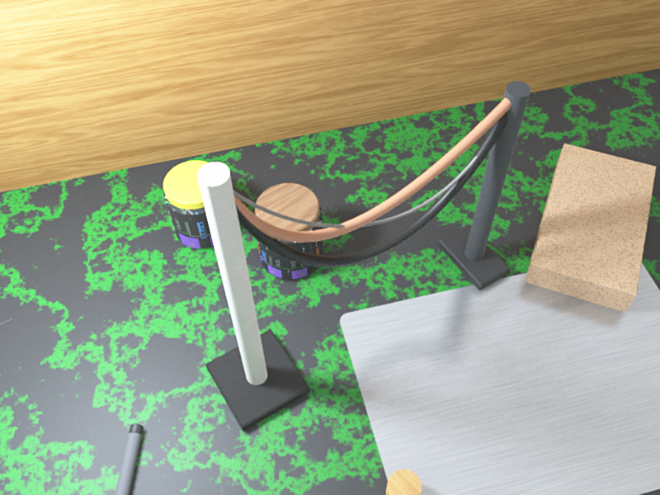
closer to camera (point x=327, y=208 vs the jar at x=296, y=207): jar at x=296, y=207
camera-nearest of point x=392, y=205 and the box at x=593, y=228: point x=392, y=205
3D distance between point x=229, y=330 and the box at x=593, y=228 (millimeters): 509
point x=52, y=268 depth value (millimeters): 957
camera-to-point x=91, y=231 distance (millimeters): 995
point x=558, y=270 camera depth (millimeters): 894
